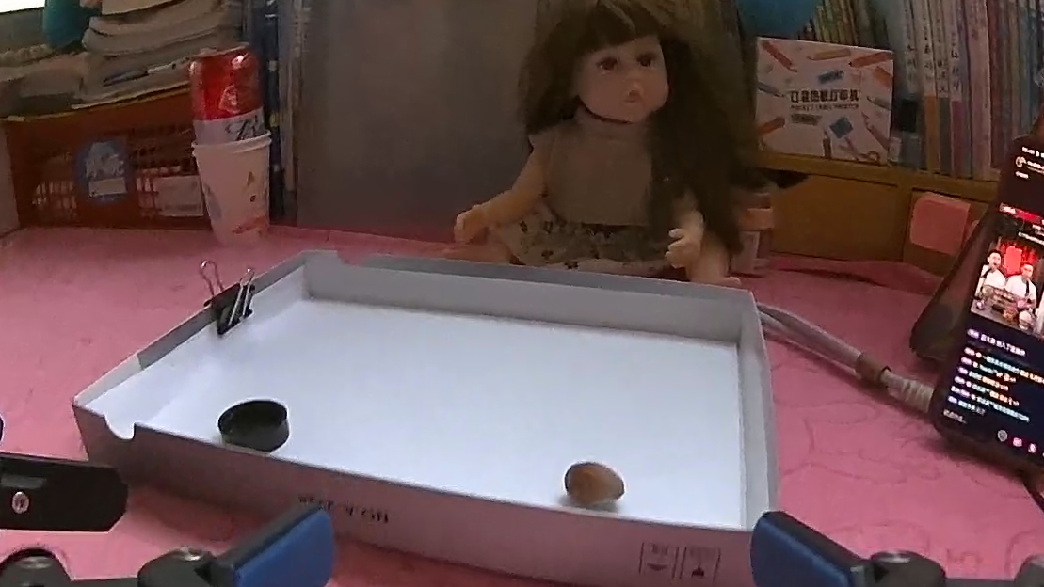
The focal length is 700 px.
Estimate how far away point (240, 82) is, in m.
0.547
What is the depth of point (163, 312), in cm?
46.2
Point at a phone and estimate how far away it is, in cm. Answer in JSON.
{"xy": [1028, 302], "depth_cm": 29.8}
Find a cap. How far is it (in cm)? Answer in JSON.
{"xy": [253, 424], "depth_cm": 31.2}
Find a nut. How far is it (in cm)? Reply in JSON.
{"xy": [592, 483], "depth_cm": 27.6}
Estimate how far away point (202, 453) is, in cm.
25.4
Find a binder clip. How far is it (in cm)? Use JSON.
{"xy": [232, 307], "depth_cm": 38.7}
